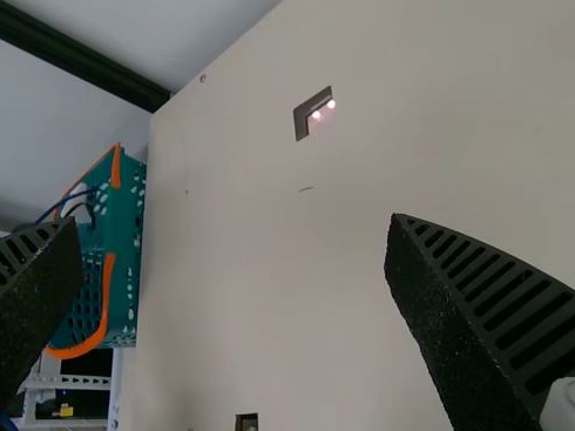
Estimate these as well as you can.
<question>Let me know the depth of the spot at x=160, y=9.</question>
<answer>29.4 inches</answer>
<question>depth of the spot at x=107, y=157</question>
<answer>35.5 inches</answer>
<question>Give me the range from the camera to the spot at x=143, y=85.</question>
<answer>33.8 inches</answer>
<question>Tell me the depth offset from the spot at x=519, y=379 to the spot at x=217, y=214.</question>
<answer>23.4 inches</answer>
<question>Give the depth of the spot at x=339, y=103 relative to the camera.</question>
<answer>21.7 inches</answer>
